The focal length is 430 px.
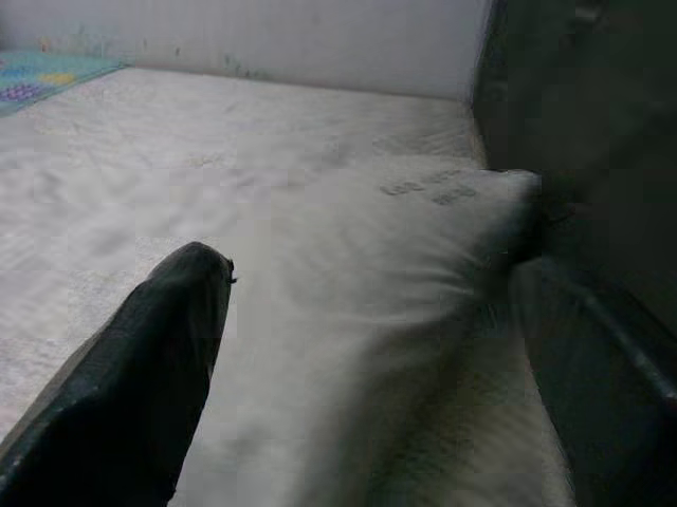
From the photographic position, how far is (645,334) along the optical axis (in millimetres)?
67

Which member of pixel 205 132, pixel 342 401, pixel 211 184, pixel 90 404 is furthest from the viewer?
pixel 205 132

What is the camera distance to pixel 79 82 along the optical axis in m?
1.397

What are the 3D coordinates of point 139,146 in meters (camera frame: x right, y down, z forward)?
(-0.479, -0.245, 1.030)

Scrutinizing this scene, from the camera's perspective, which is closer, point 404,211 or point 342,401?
point 342,401

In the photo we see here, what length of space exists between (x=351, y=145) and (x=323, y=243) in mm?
703

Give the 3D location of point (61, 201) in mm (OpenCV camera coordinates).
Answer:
(-526, -91, 817)

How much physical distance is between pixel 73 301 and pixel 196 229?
0.744 feet

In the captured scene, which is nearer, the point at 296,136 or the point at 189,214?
the point at 189,214

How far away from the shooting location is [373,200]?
0.526 m

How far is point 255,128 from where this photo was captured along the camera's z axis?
1163 millimetres

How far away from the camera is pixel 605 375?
7.1 cm

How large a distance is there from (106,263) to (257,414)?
480 mm

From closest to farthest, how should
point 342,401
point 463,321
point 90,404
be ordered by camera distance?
point 90,404 < point 342,401 < point 463,321

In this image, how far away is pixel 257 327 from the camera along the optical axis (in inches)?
14.71

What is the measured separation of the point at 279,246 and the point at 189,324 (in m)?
0.379

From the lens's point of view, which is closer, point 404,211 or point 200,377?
point 200,377

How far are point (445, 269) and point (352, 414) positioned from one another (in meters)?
0.211

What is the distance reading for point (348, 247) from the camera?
0.453 meters

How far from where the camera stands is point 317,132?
45.98 inches

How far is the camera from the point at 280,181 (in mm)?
930

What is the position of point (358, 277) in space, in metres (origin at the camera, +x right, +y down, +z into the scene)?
(0.018, 0.028, 0.421)

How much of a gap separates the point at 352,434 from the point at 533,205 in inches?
18.52
